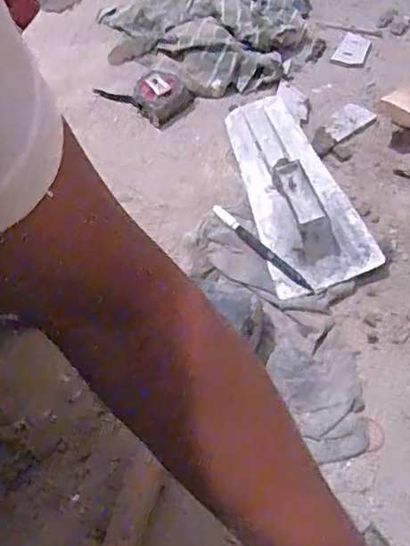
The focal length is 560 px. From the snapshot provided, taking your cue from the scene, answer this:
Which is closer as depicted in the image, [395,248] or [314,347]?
[314,347]

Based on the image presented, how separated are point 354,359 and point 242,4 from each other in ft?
1.720

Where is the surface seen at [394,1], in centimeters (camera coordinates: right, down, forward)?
(30.2, -43.3, 84.3)

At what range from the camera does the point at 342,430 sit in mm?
496

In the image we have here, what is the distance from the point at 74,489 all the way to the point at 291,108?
512 millimetres

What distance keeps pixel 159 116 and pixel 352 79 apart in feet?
0.896

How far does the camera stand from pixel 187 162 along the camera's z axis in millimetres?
707

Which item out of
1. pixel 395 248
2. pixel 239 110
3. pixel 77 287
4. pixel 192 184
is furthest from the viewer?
pixel 239 110

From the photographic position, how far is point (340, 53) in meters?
0.779

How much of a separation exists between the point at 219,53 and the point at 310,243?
34.0cm

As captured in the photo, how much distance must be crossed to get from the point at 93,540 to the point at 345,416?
23.0 centimetres

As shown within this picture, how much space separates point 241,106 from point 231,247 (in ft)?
0.760

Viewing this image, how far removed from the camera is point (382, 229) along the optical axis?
1.982 feet

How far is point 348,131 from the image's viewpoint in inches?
27.19

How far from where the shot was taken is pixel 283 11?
0.794 metres

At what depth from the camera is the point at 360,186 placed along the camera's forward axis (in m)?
0.639

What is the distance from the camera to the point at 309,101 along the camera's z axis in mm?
732

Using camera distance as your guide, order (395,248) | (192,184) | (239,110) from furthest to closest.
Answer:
(239,110) > (192,184) > (395,248)

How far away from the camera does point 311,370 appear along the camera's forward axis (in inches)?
20.39

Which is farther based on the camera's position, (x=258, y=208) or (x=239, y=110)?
(x=239, y=110)

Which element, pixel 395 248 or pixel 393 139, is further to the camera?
pixel 393 139

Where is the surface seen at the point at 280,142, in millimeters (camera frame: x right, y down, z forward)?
(94, -162, 684)

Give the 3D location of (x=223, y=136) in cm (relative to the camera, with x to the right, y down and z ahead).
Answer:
(2.4, -17.7, 71.4)
